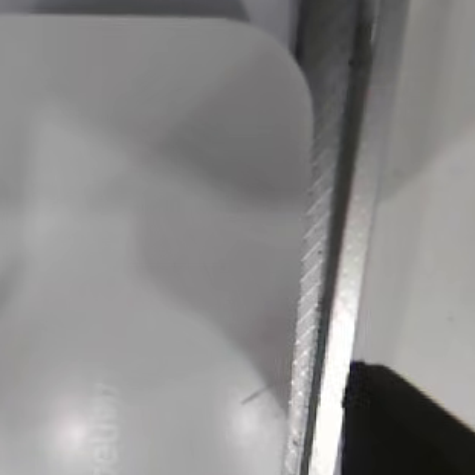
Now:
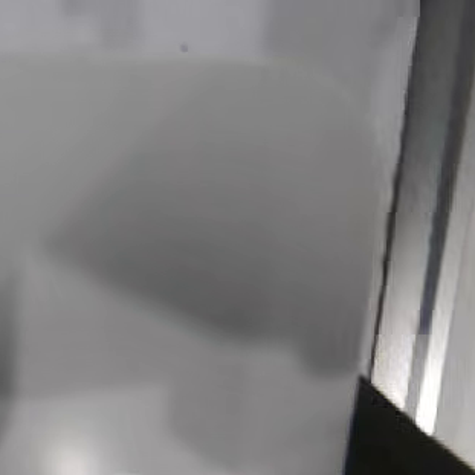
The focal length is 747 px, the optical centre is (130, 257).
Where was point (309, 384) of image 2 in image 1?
moved
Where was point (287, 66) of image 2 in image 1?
out of view
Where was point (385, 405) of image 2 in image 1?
on the gripper
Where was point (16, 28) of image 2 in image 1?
out of view
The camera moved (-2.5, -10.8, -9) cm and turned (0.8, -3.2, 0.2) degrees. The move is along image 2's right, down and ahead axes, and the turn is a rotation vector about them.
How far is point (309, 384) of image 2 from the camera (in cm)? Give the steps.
In image 1: it moved, so can't triangulate
Estimated depth ~ 10.6 cm
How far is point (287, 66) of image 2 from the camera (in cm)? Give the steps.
In image 1: out of view, so can't triangulate
Estimated depth ~ 18.1 cm
